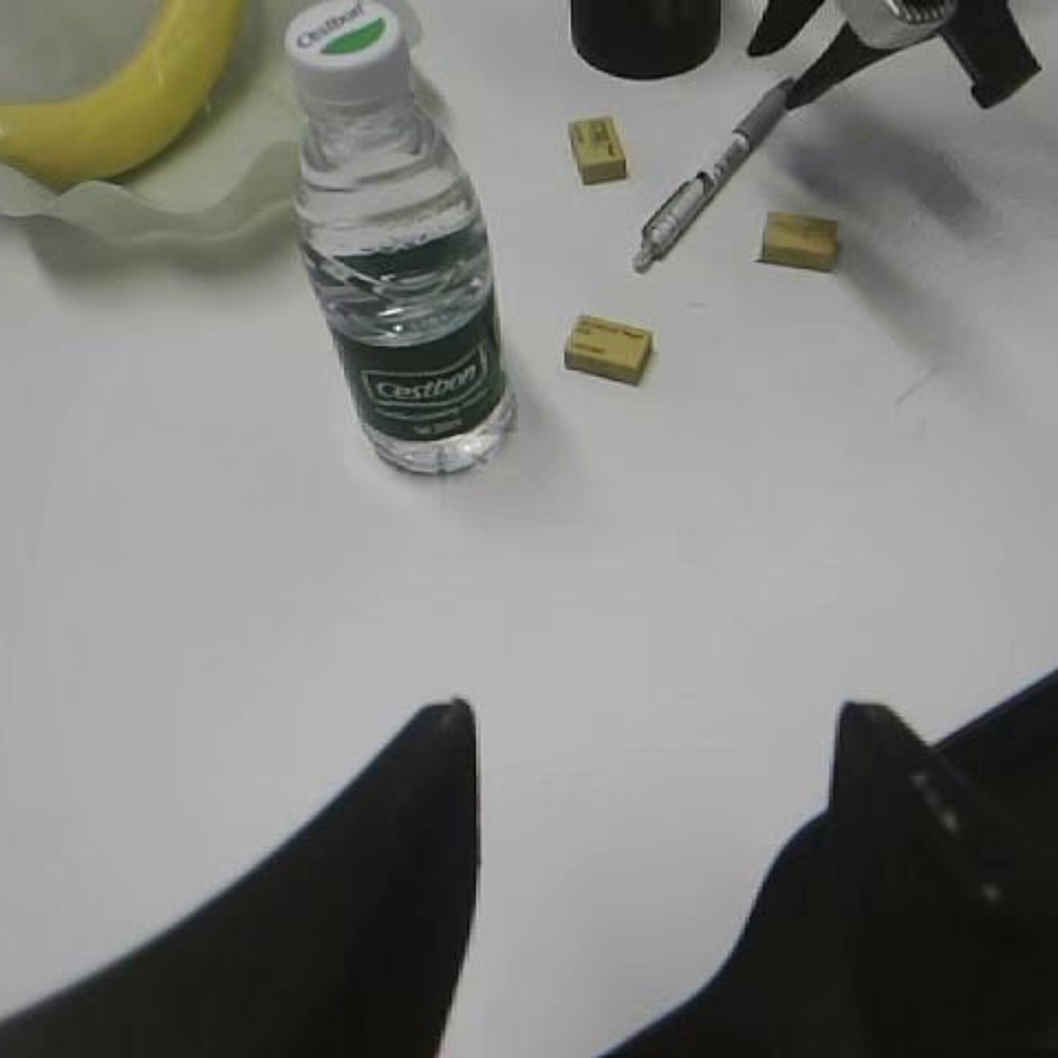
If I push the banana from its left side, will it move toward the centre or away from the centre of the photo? Toward the centre
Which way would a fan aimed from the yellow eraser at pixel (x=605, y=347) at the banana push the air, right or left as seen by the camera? Left
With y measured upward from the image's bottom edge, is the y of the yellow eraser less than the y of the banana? Yes
